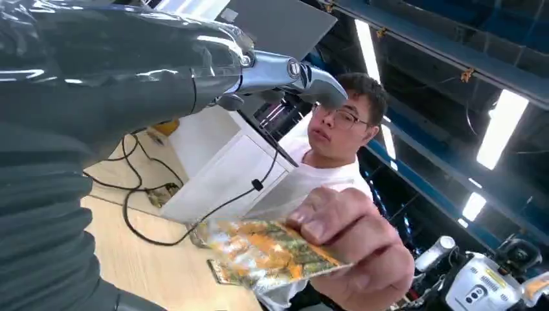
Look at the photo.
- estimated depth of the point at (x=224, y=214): 66.6 cm.
